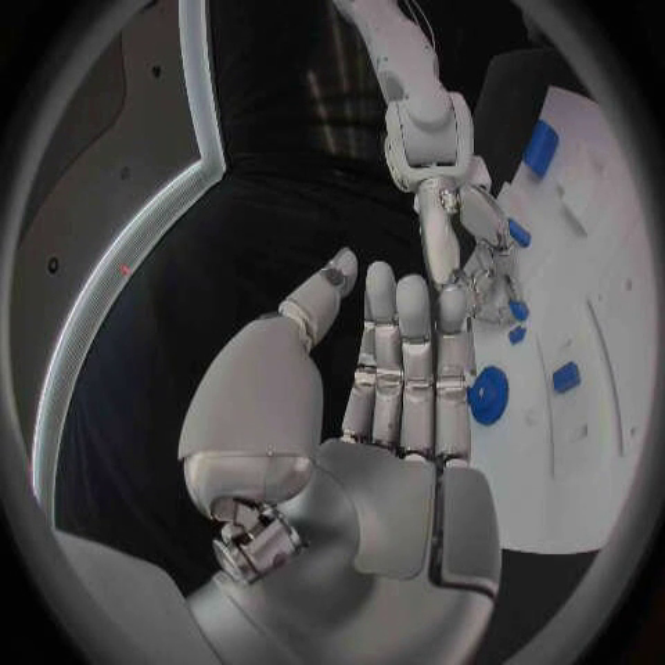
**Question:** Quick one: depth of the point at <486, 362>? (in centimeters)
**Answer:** 21.9

